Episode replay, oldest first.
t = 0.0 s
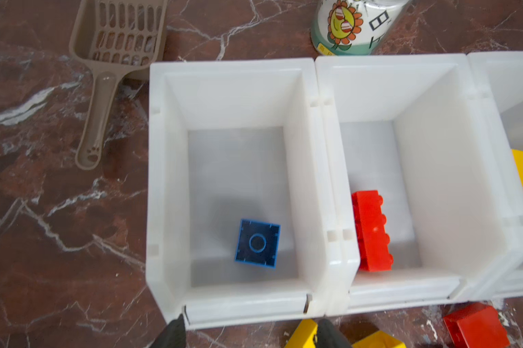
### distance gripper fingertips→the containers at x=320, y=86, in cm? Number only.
15.6

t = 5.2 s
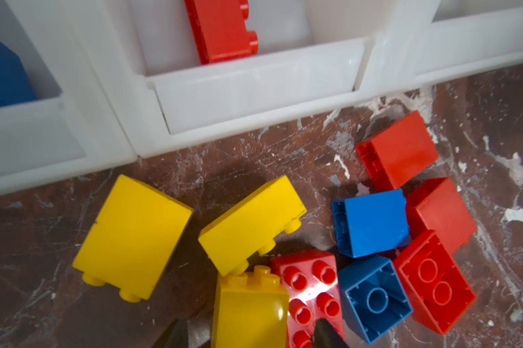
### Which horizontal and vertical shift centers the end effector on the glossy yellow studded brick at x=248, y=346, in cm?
right by 0.0 / down by 1.4

